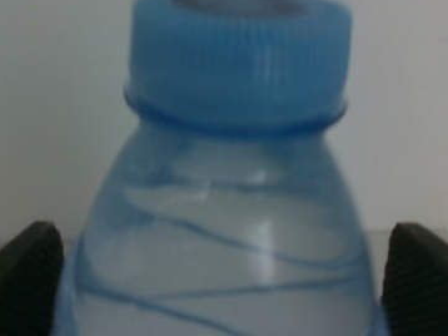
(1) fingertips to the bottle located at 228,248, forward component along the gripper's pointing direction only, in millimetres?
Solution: Roughly 133 mm.
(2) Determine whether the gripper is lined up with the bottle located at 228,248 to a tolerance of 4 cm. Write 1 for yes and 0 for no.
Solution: 0
